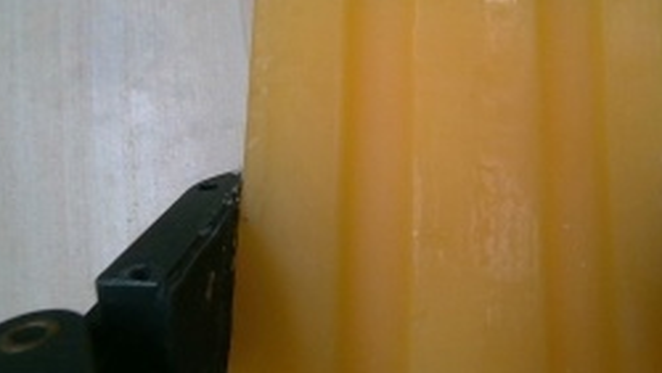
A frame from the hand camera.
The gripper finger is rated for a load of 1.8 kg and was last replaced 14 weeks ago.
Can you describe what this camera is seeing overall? A large yellow-orange object with vertical ribs and a slightly shiny surface fills most of the view. A dark gripper part reaches in from the lower left, and behind it is a plain pale grey surface.
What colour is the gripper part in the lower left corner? It is black.
Depth estimate for point (247,361), please. Answer in a sentence. It's 8.2 centimetres away.
which of point (133,234) and point (406,273) does the camera see from farther away
Tell me briefly. Looks like point (133,234).
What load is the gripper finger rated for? 1.8 kg
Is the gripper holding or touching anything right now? The visible finger appears to be up against the side of a large ribbed yellow-orange object, though I can't tell whether it is gripping it.
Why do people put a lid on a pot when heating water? A lid keeps heat and steam in, so the water boils sooner and uses less energy.
Please report the distance between the lens and point (496,329). Tell me briefly. Depth: 7.5 centimetres.
Camera-to-yellow block at (470,212) range? Answer in a sentence. The yellow block at (470,212) sits about 7.7 centimetres away.
